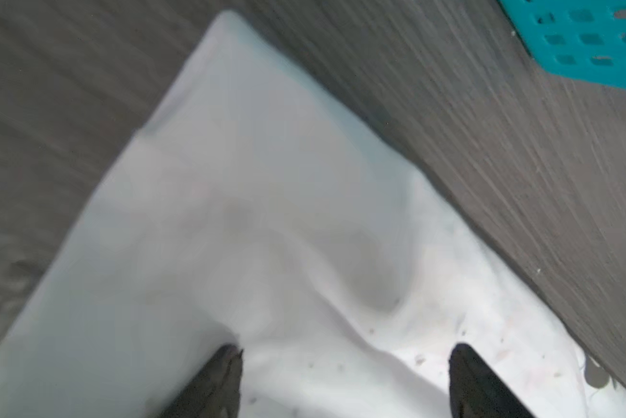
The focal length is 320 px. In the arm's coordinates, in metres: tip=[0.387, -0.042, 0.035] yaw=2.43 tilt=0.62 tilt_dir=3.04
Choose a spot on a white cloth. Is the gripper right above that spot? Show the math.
White cloth: pixel (261, 232)
Going straight down, the gripper lands at: (306, 335)
Offset right in the picture ~ -0.014 m
Offset up in the picture ~ 0.036 m
Picture right, in the arm's axes = (cos(yaw), sin(yaw)) = (cos(2.43), sin(2.43)) = (-0.757, 0.653)
Picture up, in the arm's axes = (-sin(yaw), cos(yaw)) = (-0.653, -0.757)
Move = offset right * picture right + offset up * picture up = -0.014 * (-0.757, 0.653) + 0.036 * (-0.653, -0.757) = (-0.013, -0.036) m
Goal = tip + move = (0.387, -0.042) + (-0.013, -0.036) = (0.374, -0.078) m
Length of the move = sqrt((-0.013)**2 + (-0.036)**2) = 0.038 m
Lined up (within 0.02 m)? 0.038 >= 0.02, so no
